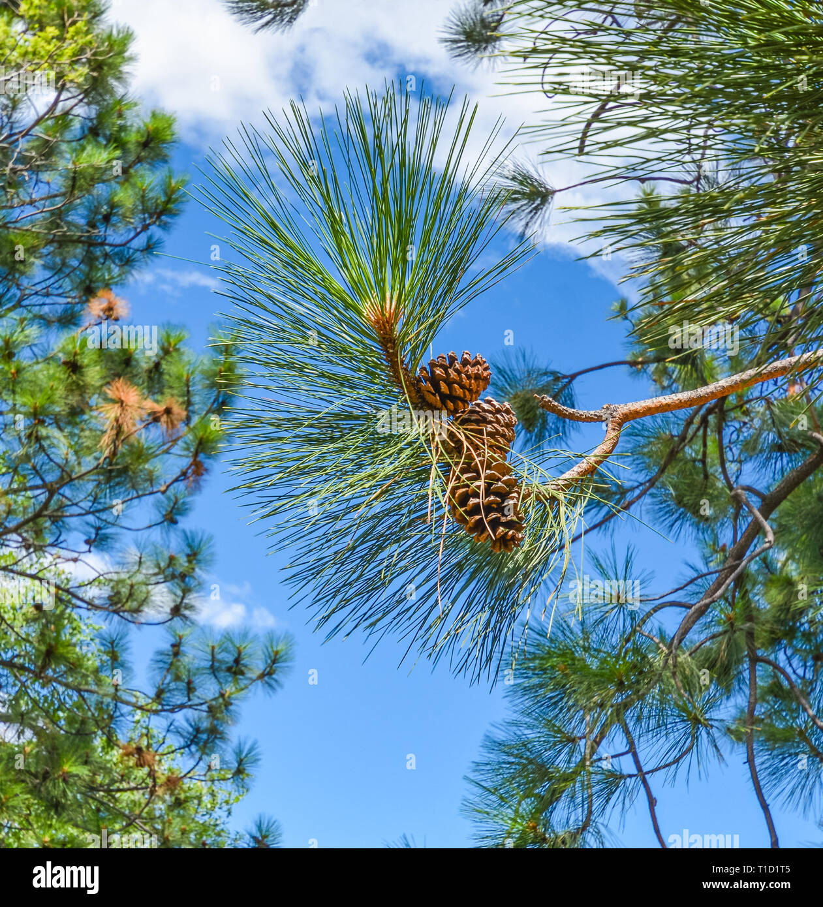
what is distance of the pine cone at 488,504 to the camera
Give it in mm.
1154

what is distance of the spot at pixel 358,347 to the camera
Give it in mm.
1229

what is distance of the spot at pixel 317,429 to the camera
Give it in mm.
1279

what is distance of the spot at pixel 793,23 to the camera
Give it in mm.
993

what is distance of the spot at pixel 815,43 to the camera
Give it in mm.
986

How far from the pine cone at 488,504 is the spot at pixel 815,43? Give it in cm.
49.6

